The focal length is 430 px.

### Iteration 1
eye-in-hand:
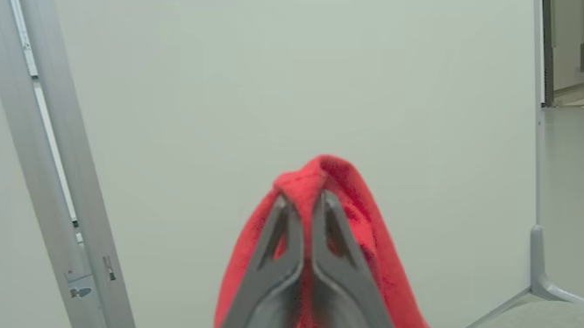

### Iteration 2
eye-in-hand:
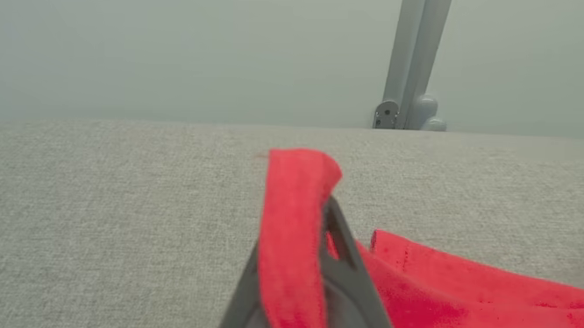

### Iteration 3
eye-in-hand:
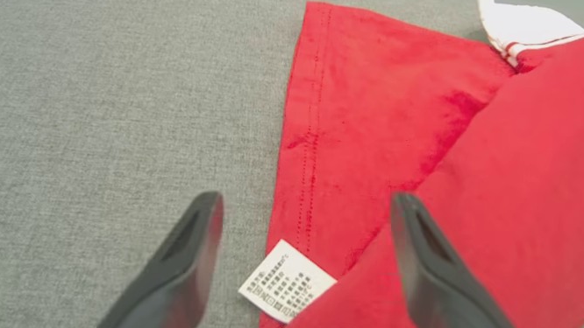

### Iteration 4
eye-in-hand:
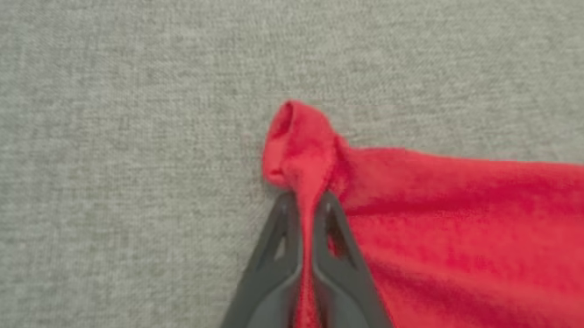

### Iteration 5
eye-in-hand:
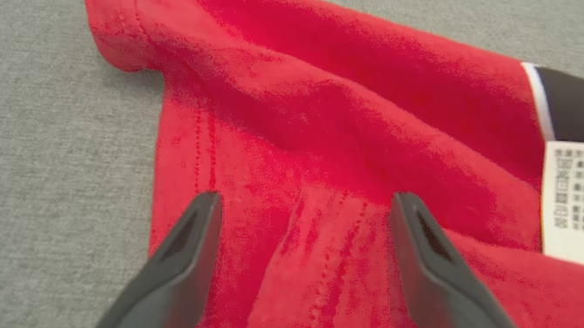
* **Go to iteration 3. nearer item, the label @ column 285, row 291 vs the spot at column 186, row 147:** The label @ column 285, row 291
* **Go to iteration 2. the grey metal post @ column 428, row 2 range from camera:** 57 centimeters
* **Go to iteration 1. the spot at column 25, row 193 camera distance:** 49 centimeters
